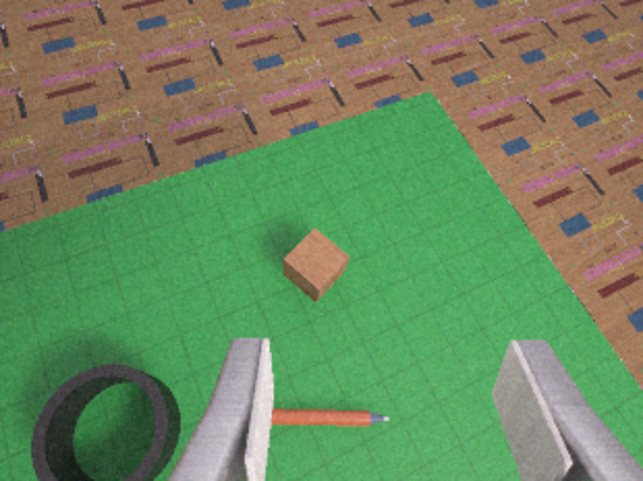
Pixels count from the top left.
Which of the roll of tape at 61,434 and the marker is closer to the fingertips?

marker

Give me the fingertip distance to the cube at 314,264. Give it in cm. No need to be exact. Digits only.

27

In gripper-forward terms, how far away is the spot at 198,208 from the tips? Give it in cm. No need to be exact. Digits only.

30

